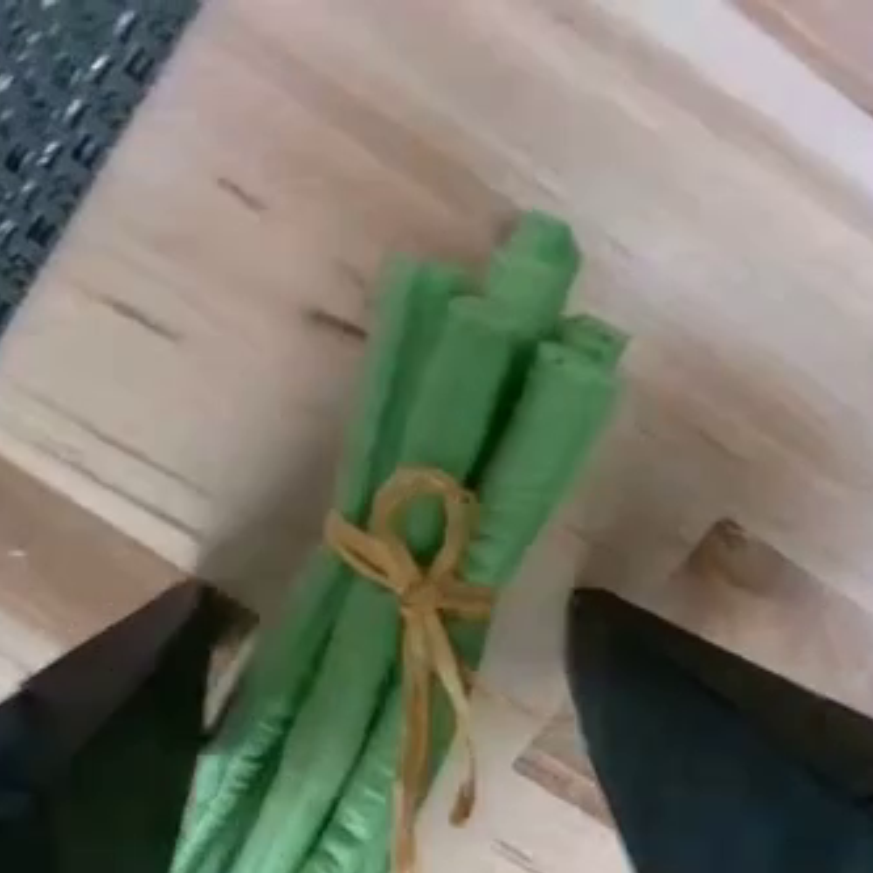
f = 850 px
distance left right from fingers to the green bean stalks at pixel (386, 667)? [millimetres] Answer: 3 to the left
